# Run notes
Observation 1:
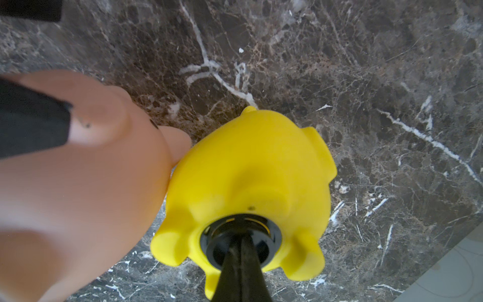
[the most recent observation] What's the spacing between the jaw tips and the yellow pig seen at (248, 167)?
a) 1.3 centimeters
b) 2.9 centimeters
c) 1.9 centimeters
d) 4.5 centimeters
d
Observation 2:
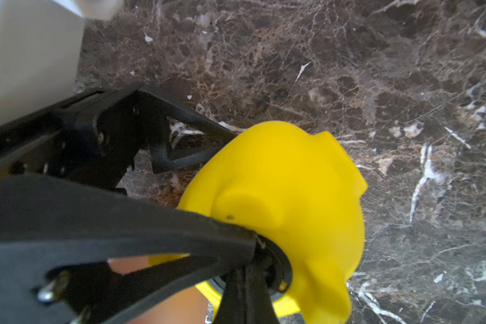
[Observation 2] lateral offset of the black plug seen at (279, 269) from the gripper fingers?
Right 1.5 centimeters
